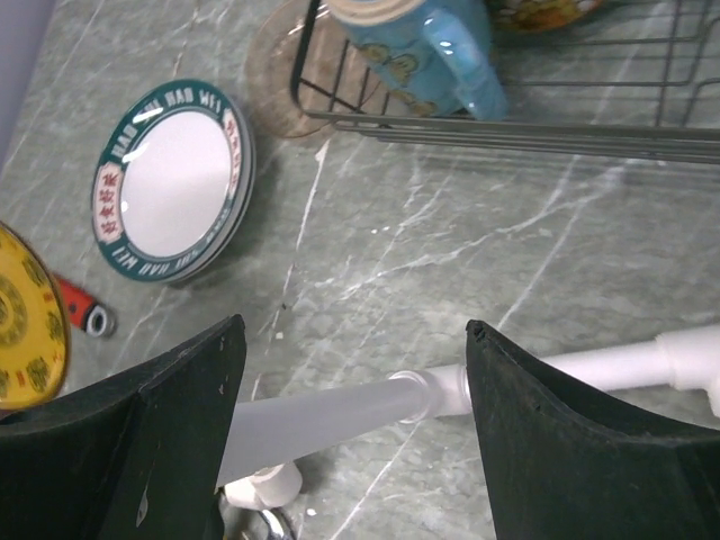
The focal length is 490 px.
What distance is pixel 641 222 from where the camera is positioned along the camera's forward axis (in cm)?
31.0

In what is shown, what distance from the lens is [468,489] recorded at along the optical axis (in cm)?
33.3

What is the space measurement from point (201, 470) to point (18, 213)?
0.67 metres

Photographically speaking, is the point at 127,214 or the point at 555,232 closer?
the point at 555,232

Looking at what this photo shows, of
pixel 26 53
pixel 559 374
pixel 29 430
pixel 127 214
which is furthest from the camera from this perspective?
pixel 26 53

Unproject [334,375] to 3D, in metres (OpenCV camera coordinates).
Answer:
(-0.020, 0.084, 0.392)

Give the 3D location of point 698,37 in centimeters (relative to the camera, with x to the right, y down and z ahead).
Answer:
(22.2, -15.3, 31.1)

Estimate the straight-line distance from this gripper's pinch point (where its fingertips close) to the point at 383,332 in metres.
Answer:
0.23

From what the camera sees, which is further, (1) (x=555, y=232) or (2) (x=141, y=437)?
(1) (x=555, y=232)

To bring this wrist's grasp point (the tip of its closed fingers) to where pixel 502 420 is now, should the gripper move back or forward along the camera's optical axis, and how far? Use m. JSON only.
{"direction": "back", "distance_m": 0.045}

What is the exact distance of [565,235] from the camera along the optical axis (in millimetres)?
330

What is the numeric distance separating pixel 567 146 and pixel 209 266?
1.079ft

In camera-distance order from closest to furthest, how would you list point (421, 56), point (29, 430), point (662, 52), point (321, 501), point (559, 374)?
point (29, 430), point (559, 374), point (421, 56), point (662, 52), point (321, 501)

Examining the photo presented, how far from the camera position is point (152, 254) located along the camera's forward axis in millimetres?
476

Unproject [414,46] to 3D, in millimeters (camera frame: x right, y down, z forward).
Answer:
(32, -128, 278)

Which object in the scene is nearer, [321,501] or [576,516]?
[576,516]

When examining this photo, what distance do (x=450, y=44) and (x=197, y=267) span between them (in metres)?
0.29

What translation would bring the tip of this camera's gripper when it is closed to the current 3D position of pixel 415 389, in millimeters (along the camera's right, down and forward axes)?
(36, 55, 146)

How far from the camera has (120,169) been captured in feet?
1.69

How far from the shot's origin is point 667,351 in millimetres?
268

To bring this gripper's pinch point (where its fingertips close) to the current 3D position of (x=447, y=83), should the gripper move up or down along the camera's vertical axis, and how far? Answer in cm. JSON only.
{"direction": "up", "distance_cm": 13.9}

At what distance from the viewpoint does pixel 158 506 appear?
0.09 metres

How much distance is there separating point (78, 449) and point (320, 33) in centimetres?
45.9

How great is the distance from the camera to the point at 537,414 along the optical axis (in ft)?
0.27

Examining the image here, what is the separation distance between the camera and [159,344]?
0.48 m

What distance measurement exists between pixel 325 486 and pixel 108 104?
0.50 m

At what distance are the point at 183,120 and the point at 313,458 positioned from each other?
0.34m
